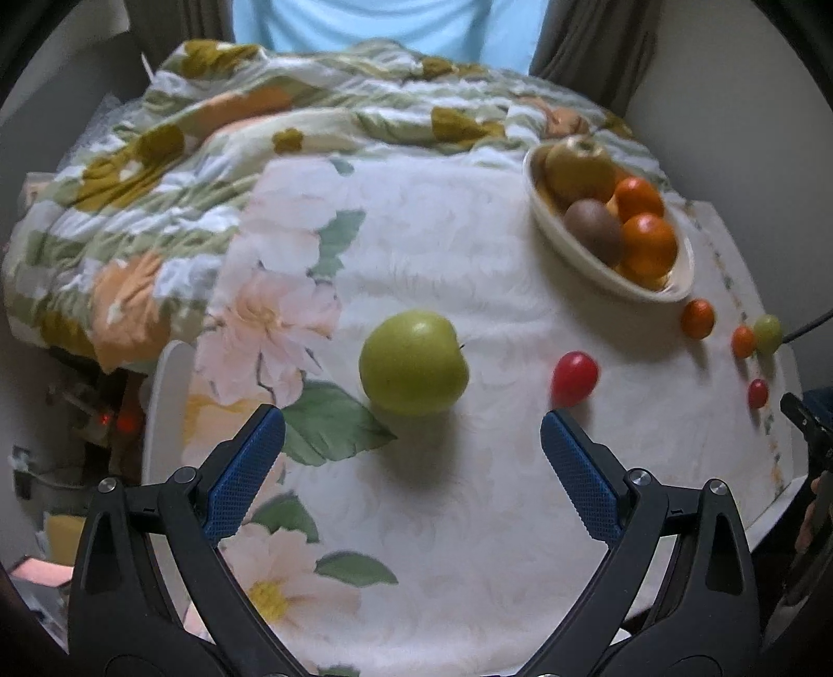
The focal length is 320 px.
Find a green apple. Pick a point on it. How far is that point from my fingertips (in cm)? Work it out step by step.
Where the fingertips would meet: at (414, 402), depth ~ 13.1 cm
Green apple: at (413, 361), depth ~ 14.1 cm
Forward = object depth - fingertip depth = 14.1 - 13.1 = 1.0 cm
Right of the fingertips ~ 0.0 cm
Down from the fingertips ~ -1.6 cm
Distance = sqrt(forward**2 + right**2 + down**2) = sqrt(1.0**2 + 0.0**2 + (-1.6)**2) = 1.9 cm
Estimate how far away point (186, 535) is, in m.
0.042
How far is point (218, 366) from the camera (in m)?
0.171
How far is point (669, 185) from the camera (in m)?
0.681
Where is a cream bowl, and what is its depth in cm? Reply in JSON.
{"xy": [582, 255], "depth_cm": 20.2}
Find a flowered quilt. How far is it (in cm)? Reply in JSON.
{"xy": [207, 130], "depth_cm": 54.5}
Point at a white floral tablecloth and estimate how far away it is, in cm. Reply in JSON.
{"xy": [416, 250], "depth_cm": 23.0}
